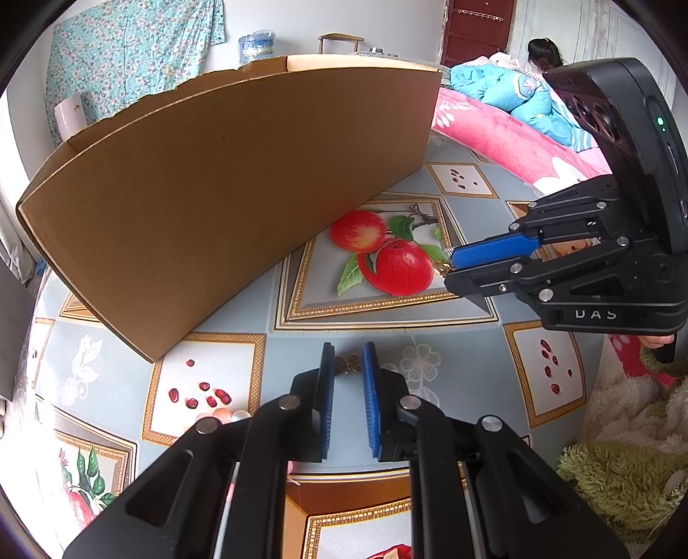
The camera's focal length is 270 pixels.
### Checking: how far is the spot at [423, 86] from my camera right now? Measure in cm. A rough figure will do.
Approx. 16 cm

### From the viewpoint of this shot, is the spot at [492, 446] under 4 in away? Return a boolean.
True

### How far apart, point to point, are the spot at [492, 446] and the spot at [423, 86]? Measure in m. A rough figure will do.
Approx. 0.23 m

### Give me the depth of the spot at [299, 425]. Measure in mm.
Approx. 72 mm

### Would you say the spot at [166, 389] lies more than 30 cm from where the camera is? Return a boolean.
False

